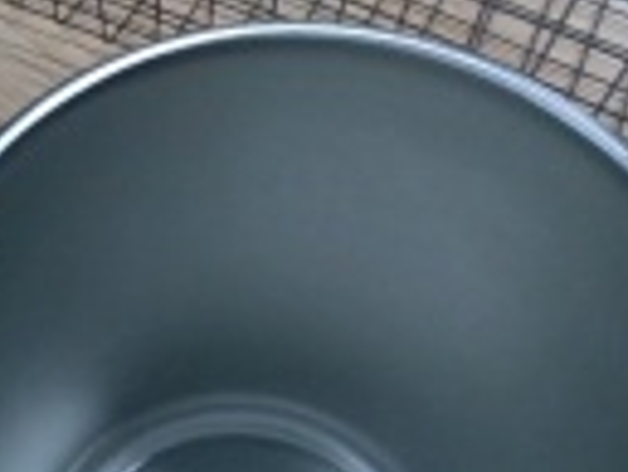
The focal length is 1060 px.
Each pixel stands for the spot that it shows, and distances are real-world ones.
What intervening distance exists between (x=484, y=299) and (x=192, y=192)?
4.1 centimetres

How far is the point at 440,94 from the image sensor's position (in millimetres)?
130

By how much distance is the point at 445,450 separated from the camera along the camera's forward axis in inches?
6.22

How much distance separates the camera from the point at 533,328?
5.56 inches

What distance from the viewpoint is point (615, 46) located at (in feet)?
0.904

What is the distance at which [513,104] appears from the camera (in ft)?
0.417

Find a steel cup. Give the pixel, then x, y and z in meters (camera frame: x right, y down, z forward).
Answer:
(328, 435), at (0.002, 0.031, 0.170)

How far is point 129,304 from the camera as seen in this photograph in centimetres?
14.8

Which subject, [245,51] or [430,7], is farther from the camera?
[430,7]

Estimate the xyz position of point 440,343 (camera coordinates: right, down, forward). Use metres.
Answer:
(0.017, 0.015, 0.152)

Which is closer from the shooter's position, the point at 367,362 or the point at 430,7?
the point at 367,362

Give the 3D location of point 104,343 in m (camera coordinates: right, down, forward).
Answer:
(-0.030, 0.015, 0.150)

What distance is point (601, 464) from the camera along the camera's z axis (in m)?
0.134

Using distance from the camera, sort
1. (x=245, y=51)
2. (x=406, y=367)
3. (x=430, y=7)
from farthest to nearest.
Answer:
1. (x=430, y=7)
2. (x=406, y=367)
3. (x=245, y=51)

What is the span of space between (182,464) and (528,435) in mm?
55

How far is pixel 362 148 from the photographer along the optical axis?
0.138 metres

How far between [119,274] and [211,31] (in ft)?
0.125
